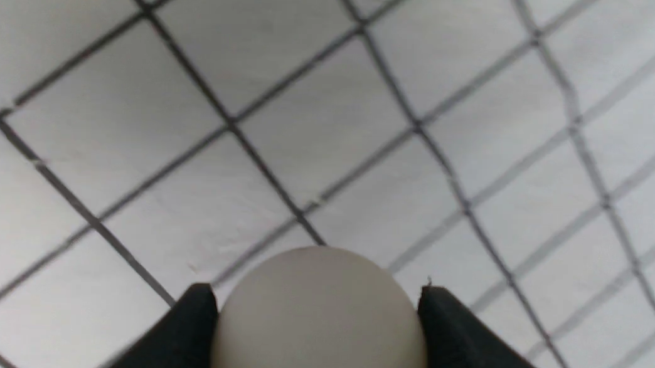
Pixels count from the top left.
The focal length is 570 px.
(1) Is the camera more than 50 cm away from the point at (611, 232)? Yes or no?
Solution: No.
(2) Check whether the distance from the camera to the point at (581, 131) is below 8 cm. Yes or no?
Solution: No.
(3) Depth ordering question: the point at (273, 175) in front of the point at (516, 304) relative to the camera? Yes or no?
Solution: Yes.
